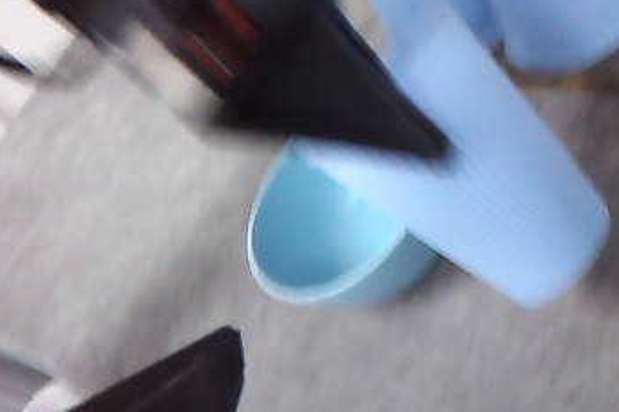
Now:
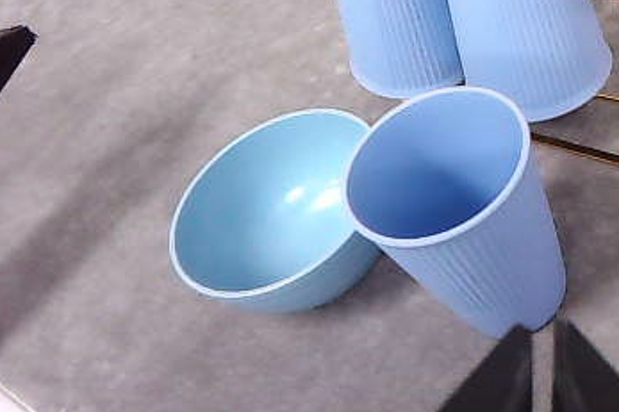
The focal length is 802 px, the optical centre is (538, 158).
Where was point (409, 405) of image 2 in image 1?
[503, 378]
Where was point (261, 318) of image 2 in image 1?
[350, 314]
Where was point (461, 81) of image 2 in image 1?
[498, 39]
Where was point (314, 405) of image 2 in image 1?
[413, 392]
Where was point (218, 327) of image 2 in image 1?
[312, 330]
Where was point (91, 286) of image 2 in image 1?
[193, 310]
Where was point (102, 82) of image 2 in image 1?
[171, 115]
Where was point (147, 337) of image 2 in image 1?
[250, 351]
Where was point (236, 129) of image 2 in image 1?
hidden
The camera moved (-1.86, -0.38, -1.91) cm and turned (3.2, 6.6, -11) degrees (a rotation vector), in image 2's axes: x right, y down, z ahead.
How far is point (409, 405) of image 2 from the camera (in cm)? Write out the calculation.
Match in image 1: (503, 378)
Lens distortion: small
With the camera's turn undone = (503, 378) rotated by (-3.2, -6.6, 11) degrees = (361, 410)
Disparity in x = 361 − 409 = -48 px
Pixels from centre = 361 − 538 = -177 px
Depth = (focal length × move right − pixels from centre × move ahead) ÷ disparity = (802 × (-1.86) − (-177) × (-1.91)) ÷ (-48) = (-1491.72 − 338.07) ÷ (-48) = -1829.79 ÷ (-48) = 38.1 cm
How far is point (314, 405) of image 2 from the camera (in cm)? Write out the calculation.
Match in image 1: (413, 392)
Lens distortion: small
With the camera's turn undone = (413, 392) rotated by (-3.2, -6.6, 11) degrees = (264, 410)
Disparity in x = 264 − 314 = -50 px
Pixels from centre = 264 − 538 = -274 px
Depth = (focal length × move right − pixels from centre × move ahead) ÷ disparity = (802 × (-1.86) − (-274) × (-1.91)) ÷ (-50) = (-1491.72 − 523.34) ÷ (-50) = -2015.06 ÷ (-50) = 40.3 cm
